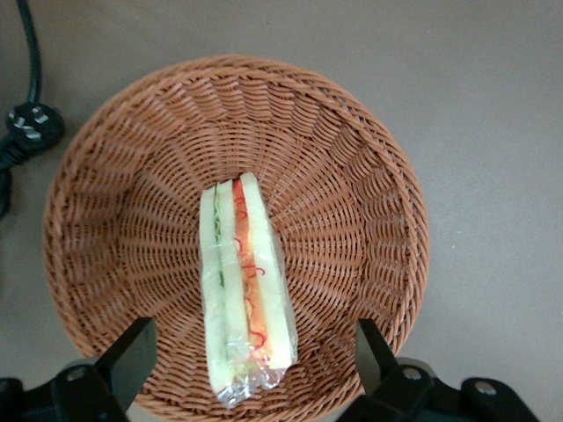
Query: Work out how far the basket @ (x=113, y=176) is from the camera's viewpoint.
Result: 27.7 cm
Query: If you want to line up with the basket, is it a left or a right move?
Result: Left
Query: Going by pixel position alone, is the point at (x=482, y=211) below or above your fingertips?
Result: Above
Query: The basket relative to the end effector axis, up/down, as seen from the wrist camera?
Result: 6.5 cm up
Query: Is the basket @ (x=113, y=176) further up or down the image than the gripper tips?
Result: Up
